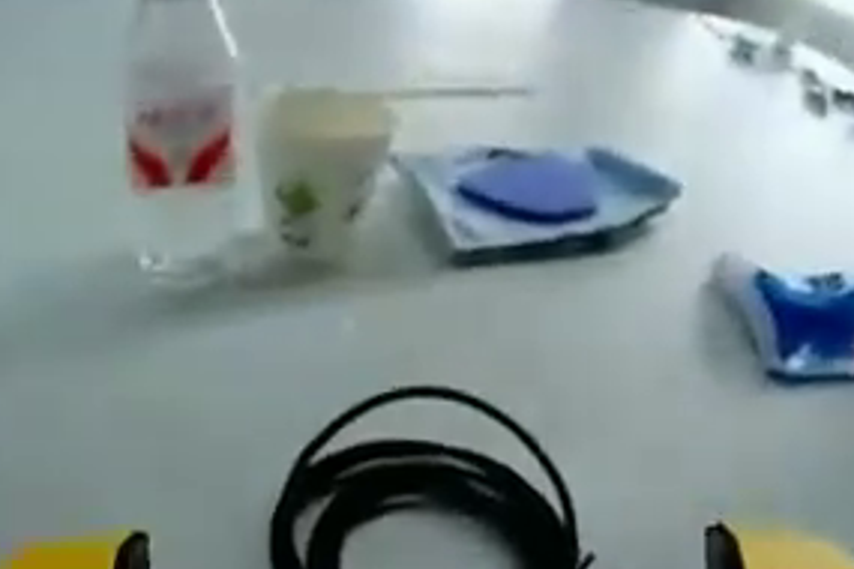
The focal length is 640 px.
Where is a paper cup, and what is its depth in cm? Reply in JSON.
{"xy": [325, 136], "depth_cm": 30.9}
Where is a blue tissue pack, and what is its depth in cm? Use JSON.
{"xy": [816, 324], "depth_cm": 35.6}
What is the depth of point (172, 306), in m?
0.308
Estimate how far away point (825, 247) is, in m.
0.496
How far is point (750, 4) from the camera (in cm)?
228.2
